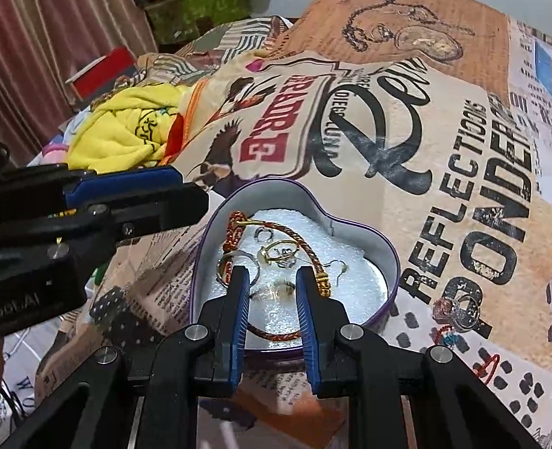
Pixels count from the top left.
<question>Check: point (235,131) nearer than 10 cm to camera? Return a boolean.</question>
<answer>False</answer>
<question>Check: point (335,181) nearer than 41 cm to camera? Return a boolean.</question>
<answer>True</answer>
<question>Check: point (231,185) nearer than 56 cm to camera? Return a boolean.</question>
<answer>True</answer>
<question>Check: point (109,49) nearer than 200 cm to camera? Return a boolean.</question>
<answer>True</answer>
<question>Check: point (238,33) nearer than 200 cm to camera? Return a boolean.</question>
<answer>True</answer>
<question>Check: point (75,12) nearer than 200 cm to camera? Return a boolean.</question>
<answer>True</answer>
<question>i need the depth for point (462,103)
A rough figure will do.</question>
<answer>About 22 cm.</answer>
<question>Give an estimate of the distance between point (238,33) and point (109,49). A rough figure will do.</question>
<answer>Around 103 cm.</answer>
